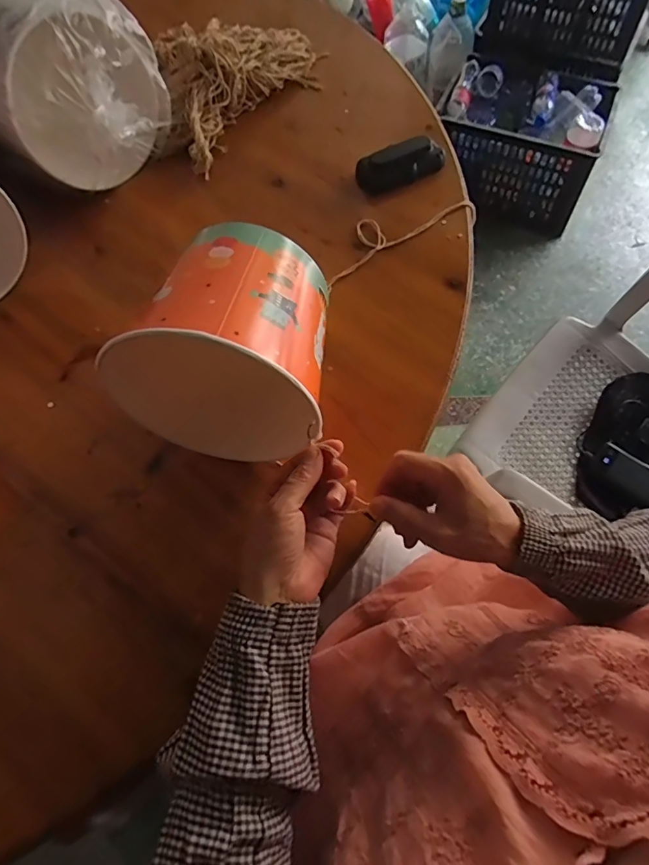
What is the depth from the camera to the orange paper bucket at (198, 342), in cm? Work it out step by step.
Edge pixels: (228, 222), (228, 460)
Actual span parallel to the image plane ≈ 18.9 cm
Span in pixels = 460 - 222 = 238 px
Focal length ≈ 460 px
Depth = focal length * actual span / span in pixels = 460 * 18.9 / 238 = 36.5 cm
